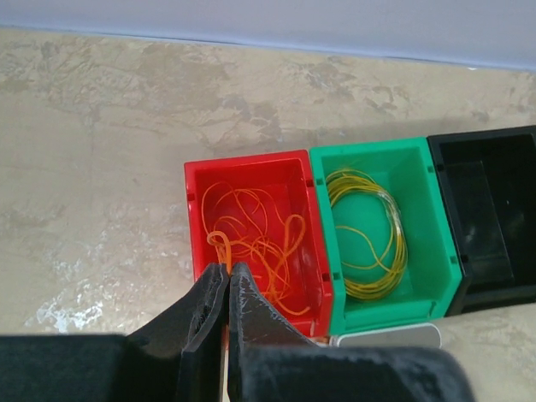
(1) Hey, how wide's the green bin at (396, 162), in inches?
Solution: 4.7 in
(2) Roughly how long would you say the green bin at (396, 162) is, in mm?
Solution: 183 mm
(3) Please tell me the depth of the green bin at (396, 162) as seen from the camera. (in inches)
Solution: 15.6 in
